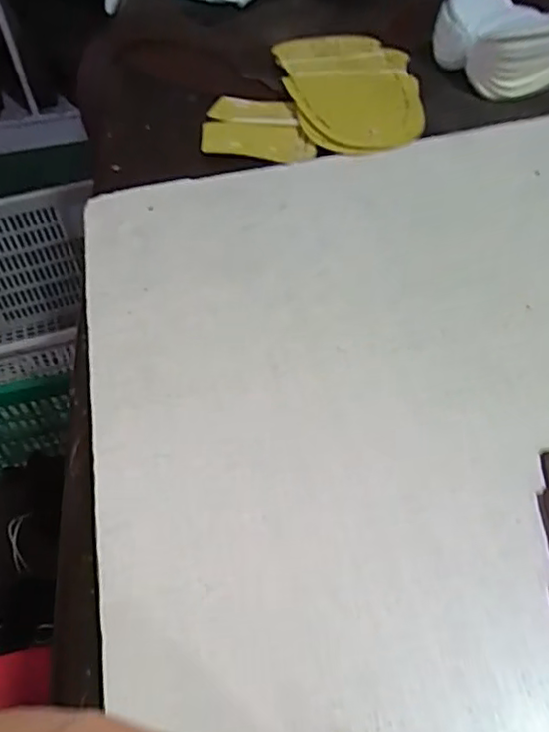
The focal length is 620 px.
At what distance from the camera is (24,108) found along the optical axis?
6.515 feet

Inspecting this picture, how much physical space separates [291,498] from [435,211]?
0.733 feet

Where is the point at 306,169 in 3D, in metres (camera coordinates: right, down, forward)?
(0.022, -0.138, 0.441)

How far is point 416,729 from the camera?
0.681 feet

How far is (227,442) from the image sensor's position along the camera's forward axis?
293mm

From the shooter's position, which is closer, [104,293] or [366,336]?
[366,336]

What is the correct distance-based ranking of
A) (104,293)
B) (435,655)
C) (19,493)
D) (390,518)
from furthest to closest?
(19,493) > (104,293) > (390,518) > (435,655)

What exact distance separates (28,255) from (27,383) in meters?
0.523

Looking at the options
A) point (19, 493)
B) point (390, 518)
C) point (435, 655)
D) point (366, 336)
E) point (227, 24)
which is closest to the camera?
point (435, 655)

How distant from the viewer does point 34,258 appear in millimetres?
1367

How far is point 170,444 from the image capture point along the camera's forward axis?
29.3 centimetres

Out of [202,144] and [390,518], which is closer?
[390,518]

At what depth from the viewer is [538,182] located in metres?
0.426

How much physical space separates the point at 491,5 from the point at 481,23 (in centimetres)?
2.5

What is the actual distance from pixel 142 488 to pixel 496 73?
42.9cm

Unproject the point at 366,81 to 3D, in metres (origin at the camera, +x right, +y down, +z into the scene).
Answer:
(0.075, -0.231, 0.515)

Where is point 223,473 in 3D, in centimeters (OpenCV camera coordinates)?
(-2.3, 4.9, 28.2)

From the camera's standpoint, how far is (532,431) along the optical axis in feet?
0.929

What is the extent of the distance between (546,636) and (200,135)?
1.331 feet

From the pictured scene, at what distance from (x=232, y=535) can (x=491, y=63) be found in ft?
1.419

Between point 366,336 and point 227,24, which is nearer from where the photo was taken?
point 366,336

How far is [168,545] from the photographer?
25.8cm

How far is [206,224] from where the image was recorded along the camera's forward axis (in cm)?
40.7
